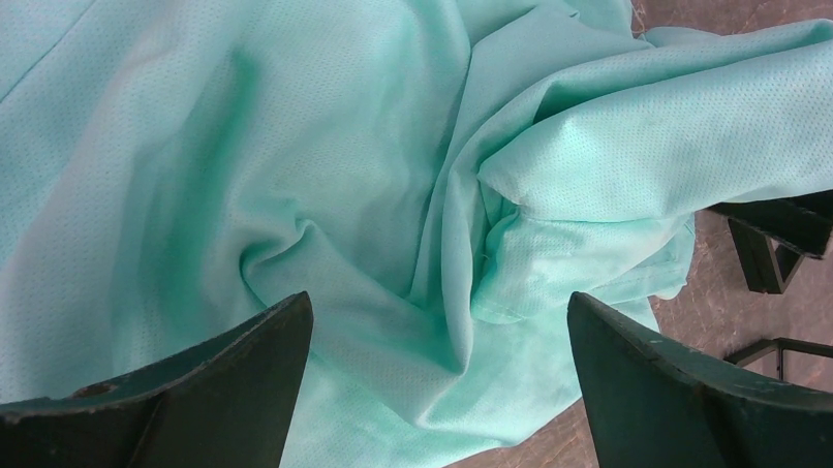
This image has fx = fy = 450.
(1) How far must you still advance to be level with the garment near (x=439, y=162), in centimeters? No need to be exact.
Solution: The garment near (x=439, y=162) is 7 centimeters ahead.
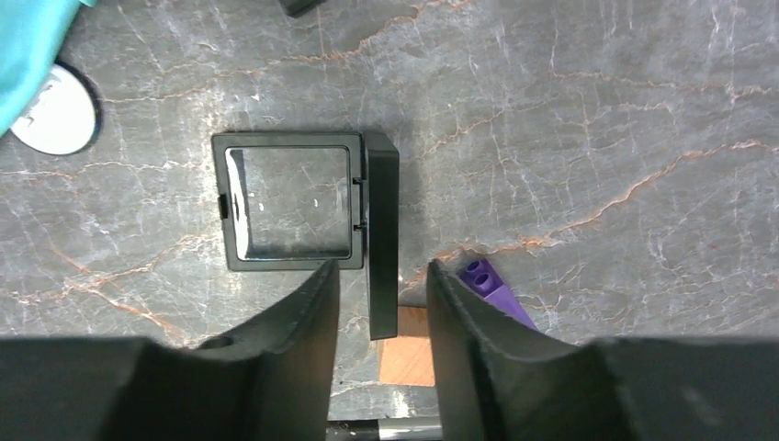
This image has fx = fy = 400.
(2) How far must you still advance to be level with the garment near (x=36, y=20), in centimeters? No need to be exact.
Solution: The garment near (x=36, y=20) is 9 centimeters ahead.
